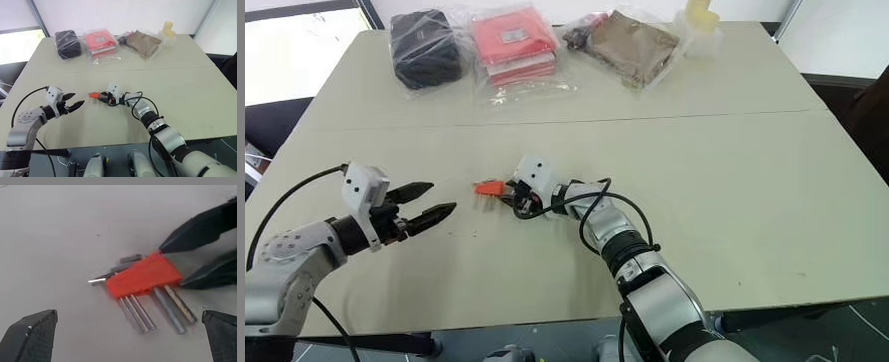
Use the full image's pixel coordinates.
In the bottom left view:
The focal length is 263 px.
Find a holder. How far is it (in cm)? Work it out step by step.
Location: (145, 277)
Edge pixels: (106, 286), (174, 266)
Size in pixels = sqrt((174 - 106)**2 + (286 - 266)**2) = 71 px
Real size ~ 5.0 cm
Depth = focal length * real size / size in pixels = 263 * 5.0 / 71 = 18.5 cm
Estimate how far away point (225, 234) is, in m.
0.220
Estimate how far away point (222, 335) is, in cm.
8.9
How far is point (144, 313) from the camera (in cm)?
17.1
